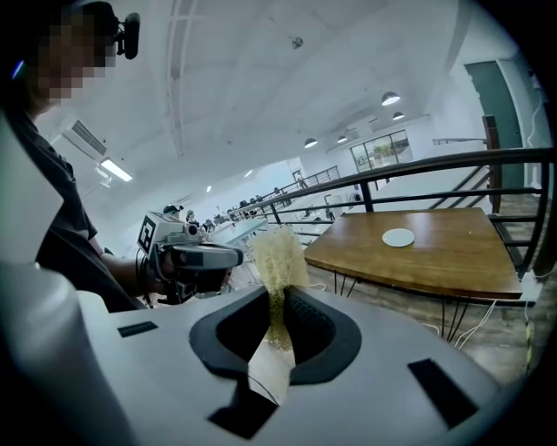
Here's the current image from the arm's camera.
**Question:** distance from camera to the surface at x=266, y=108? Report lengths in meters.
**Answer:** About 3.366 m.

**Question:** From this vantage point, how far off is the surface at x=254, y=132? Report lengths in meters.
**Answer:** About 4.416 m.

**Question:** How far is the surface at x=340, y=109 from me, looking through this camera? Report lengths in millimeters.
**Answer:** 4148 mm from the camera.

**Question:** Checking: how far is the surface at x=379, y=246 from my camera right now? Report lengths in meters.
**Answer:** About 0.547 m.

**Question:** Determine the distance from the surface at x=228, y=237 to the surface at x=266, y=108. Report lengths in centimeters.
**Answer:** About 405.9 cm, straight-line.

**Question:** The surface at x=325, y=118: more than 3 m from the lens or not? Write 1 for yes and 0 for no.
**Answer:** 1

